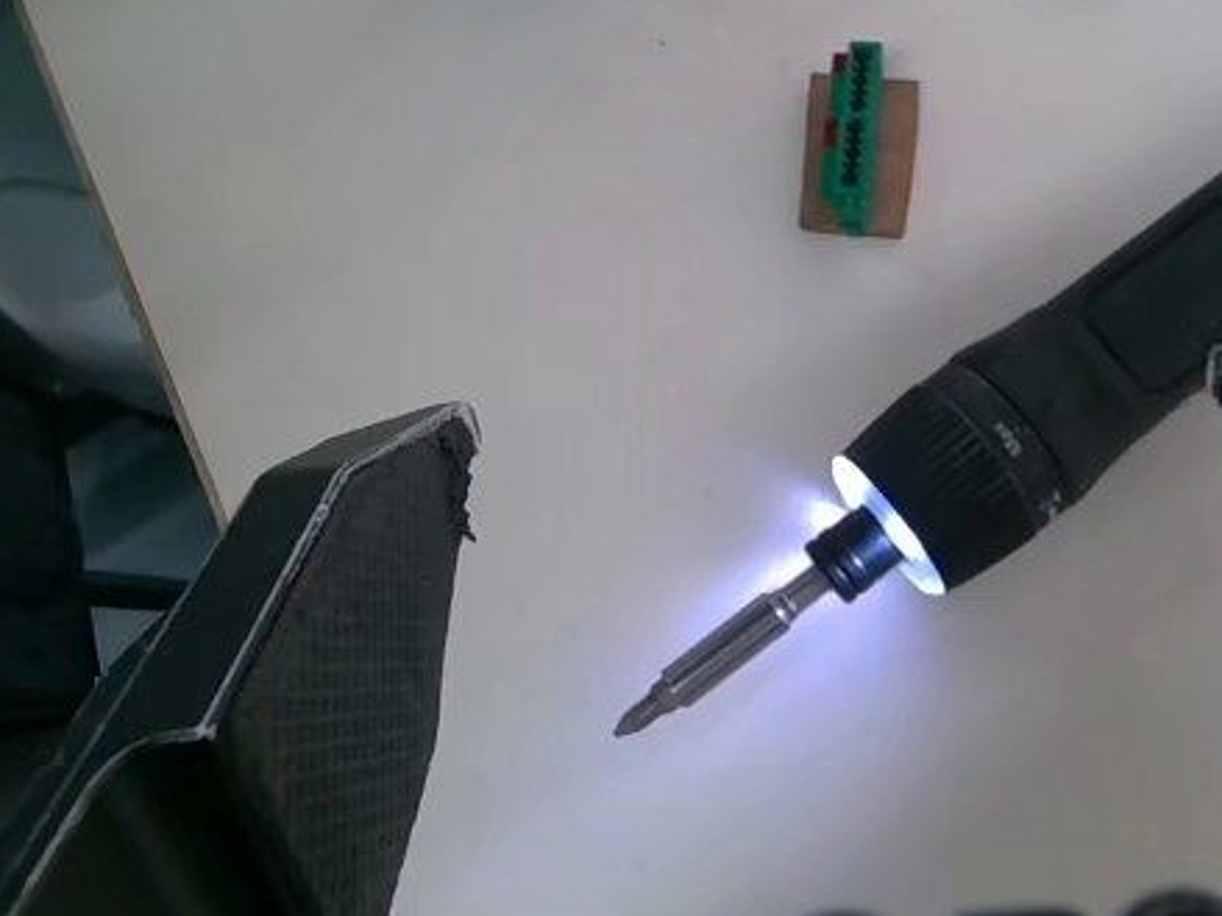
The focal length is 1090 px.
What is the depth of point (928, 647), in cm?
23.0
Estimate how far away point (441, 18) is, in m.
0.307
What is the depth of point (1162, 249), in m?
0.214
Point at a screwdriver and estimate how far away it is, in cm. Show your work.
Position in the image: (989, 446)
Opposite edges: (1004, 329), (1115, 462)
Size in pixels = sqrt((1115 - 1004)^2 + (462 - 329)^2) = 173 px
Real size ≈ 3.3 cm
Distance from the camera = focal length * real size / size in pixels = 1090 * 3.3 / 173 = 20.8 cm
